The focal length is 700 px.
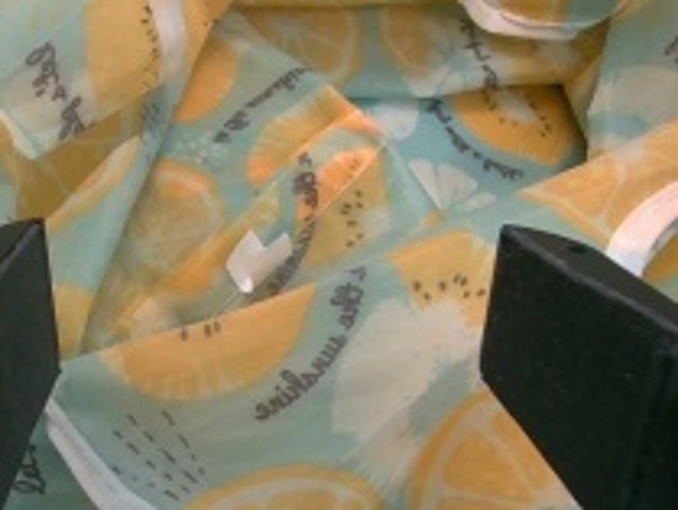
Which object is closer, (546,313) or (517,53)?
(546,313)

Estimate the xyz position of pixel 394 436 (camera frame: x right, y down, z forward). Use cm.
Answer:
(1.0, 3.3, 12.9)

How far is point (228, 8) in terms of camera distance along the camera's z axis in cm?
19.1

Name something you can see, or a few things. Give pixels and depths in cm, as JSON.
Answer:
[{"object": "orange-slice-patterned teal cloth", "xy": [316, 225], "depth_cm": 15.6}]

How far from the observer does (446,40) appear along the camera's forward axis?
0.234 m

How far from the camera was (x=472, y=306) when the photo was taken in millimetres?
133

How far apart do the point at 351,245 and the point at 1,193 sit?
0.073 meters

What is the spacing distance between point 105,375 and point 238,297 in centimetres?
4.0

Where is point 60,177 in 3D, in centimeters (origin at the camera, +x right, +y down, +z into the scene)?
(-5.6, -1.6, 13.6)

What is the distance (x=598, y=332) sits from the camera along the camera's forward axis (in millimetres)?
89

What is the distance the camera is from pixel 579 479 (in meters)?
0.093

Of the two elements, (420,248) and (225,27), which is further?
(225,27)

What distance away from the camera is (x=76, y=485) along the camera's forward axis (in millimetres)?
123

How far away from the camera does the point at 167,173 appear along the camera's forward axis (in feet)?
0.518

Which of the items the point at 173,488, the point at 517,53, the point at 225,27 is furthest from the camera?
the point at 517,53

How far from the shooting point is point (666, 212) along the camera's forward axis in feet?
0.521

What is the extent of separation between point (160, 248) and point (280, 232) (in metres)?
0.027

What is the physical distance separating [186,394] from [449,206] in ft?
0.400
